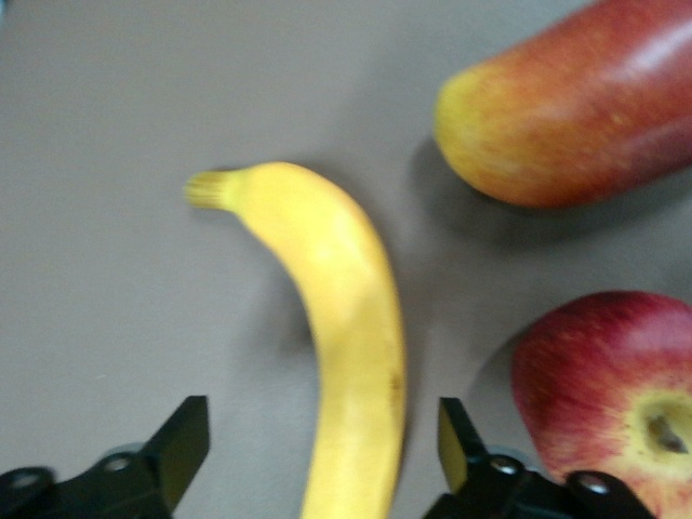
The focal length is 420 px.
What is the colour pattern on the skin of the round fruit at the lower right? Red streaks blending into a yellow patch around the stem
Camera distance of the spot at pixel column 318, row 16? Approximately 191 millimeters.
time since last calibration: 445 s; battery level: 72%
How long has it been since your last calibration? 445 s
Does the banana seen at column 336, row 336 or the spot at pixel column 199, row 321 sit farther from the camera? The spot at pixel column 199, row 321.
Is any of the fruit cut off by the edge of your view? Yes, some of the fruit runs past the edge of the view.
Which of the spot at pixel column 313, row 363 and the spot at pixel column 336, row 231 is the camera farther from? The spot at pixel column 313, row 363.
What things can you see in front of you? A banana, a mango, an apple and gripper fingers
